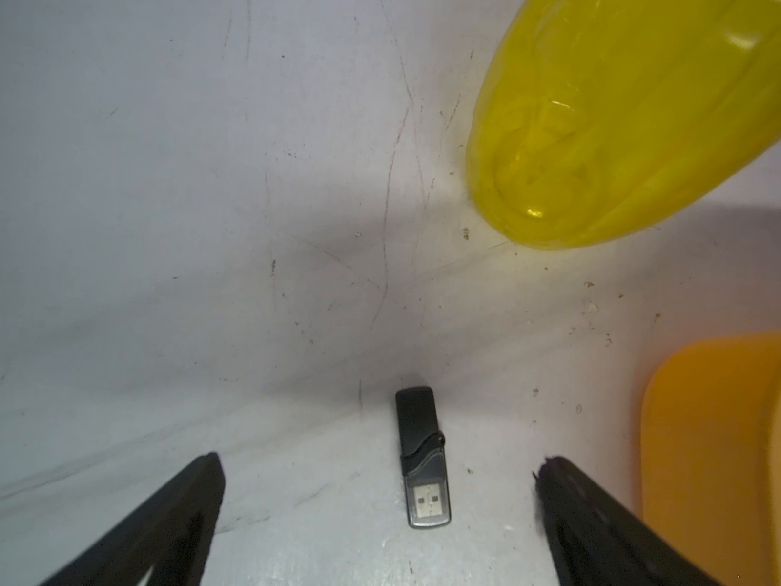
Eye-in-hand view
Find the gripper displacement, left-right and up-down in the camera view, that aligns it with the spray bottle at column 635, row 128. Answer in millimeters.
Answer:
68 mm right, 84 mm up.
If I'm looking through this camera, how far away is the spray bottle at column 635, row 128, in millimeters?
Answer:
Around 90 mm.
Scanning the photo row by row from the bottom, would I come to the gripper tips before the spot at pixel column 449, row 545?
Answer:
No.
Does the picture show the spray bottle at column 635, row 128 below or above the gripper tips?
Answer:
Above.
